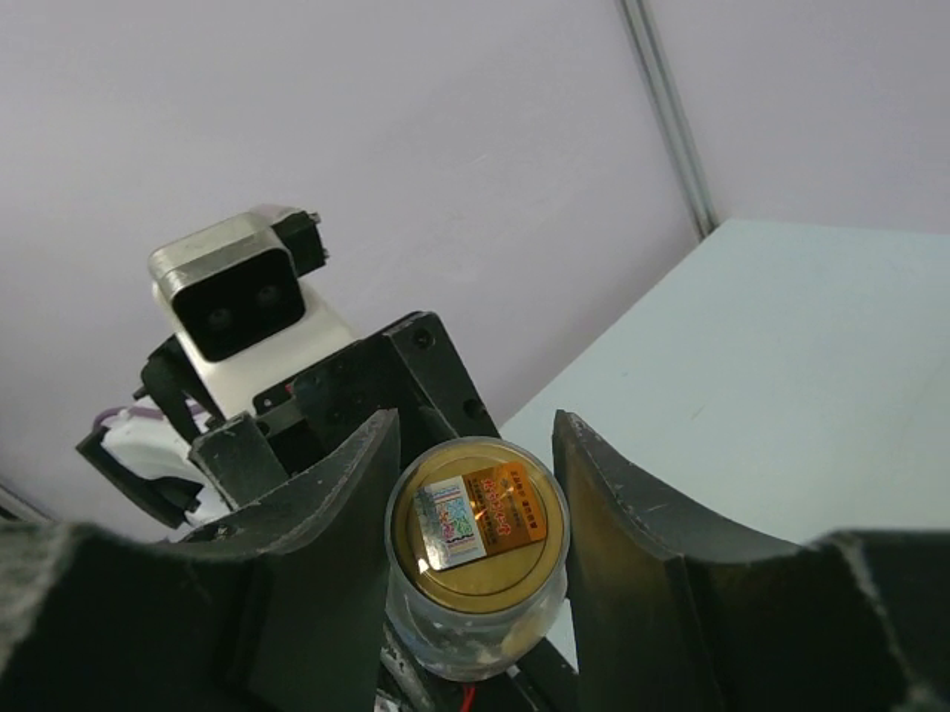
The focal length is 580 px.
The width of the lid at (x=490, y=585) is 3.4 cm.
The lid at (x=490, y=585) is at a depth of 11.1 cm.
